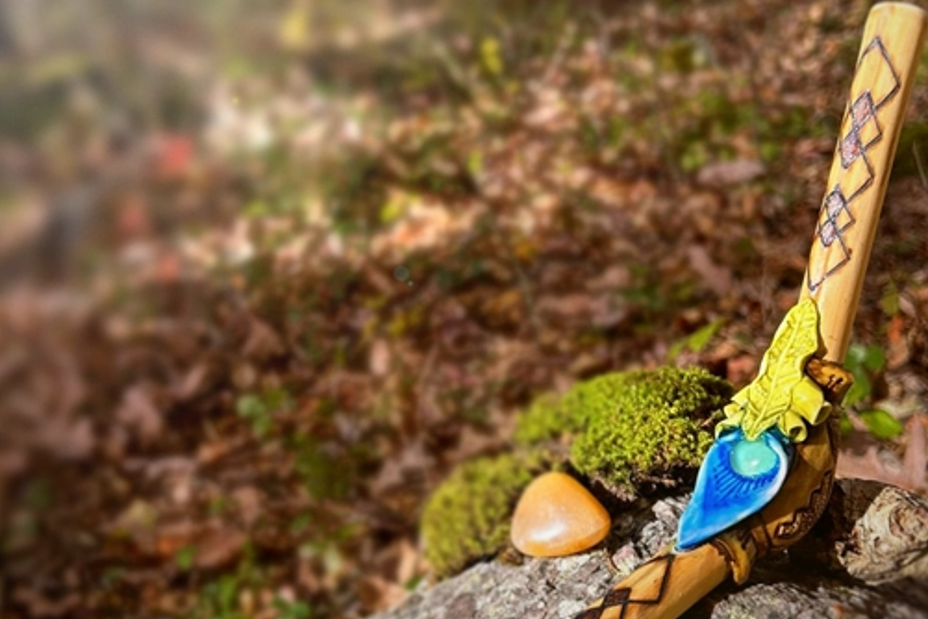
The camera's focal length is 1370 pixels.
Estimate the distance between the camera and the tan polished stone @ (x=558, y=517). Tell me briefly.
289 mm or so.
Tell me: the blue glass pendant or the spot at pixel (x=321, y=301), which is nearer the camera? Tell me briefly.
the blue glass pendant
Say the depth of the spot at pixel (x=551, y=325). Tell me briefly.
Maybe 338 mm.
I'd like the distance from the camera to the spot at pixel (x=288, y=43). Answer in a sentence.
It's 371 mm away.
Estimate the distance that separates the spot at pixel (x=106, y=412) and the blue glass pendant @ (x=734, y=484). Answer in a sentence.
They're about 167 mm apart.
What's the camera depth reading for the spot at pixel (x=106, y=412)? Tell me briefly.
About 346 mm from the camera.
